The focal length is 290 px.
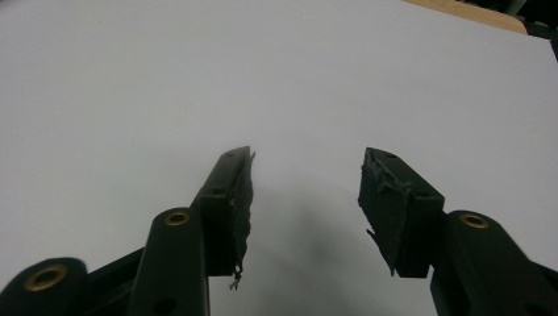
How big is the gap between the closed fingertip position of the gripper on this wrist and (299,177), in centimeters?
5.8

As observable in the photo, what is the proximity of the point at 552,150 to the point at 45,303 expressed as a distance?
283 mm

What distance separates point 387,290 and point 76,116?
206 mm

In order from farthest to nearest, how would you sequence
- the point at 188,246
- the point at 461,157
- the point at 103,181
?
the point at 461,157
the point at 103,181
the point at 188,246

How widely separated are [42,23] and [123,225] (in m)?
0.207

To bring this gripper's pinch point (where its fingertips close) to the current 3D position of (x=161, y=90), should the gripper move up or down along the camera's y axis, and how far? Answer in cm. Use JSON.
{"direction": "up", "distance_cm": 5.4}

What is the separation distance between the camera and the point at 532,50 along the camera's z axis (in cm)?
28.4

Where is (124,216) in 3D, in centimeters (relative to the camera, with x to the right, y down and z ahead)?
(-7.9, 3.0, 14.6)

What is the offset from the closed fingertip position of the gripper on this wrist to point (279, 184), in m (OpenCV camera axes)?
(-0.008, 0.009, 0.053)

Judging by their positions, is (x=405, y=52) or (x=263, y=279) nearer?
(x=263, y=279)

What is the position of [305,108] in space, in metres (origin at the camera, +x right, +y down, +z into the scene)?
(0.020, -0.035, 0.204)

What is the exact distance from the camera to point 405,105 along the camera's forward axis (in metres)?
0.216

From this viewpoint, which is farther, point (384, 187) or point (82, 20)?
point (82, 20)

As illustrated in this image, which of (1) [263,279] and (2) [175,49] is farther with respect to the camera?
(2) [175,49]

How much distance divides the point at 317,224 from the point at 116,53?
0.199 m

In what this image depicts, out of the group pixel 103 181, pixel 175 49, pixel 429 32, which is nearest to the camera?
pixel 103 181

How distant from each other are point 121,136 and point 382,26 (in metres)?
0.255

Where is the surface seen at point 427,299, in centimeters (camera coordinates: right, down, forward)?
(7.1, 6.8, 13.6)

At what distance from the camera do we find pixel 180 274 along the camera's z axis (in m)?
0.054

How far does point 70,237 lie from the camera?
137 mm

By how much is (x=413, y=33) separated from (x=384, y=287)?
0.248m

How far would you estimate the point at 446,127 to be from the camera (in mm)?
207

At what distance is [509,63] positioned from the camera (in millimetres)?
266

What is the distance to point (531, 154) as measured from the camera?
199 mm

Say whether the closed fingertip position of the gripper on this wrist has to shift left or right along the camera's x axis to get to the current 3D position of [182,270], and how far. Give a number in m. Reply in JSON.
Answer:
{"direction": "left", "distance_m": 0.028}

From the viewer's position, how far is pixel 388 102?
217mm

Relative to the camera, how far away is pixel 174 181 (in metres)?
0.160
